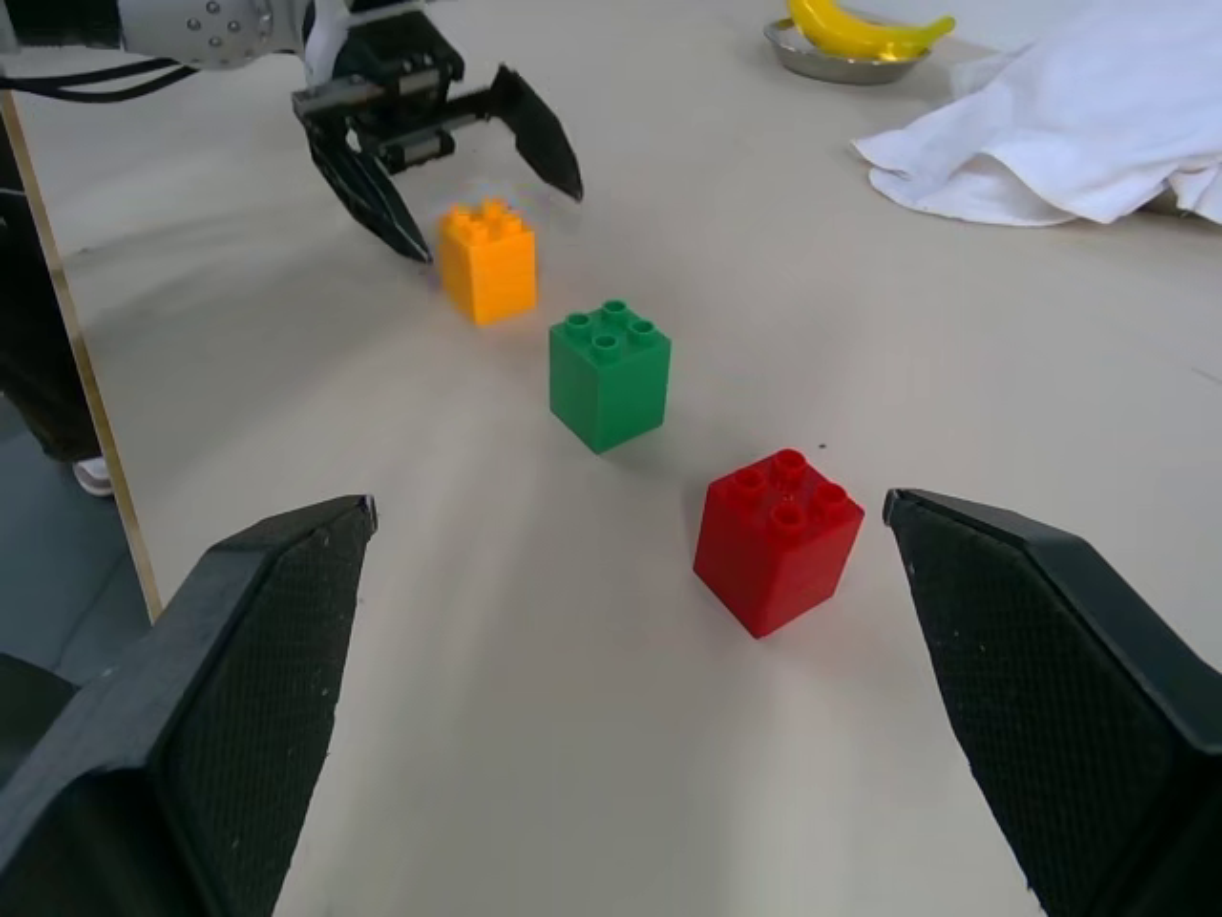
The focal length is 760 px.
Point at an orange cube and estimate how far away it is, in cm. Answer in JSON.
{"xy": [485, 243], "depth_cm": 31.2}
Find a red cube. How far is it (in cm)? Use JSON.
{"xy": [778, 530], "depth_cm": 19.7}
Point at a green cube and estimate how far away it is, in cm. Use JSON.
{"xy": [608, 354], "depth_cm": 25.4}
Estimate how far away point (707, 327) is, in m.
0.34
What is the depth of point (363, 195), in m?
0.33
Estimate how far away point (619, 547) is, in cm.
24.4
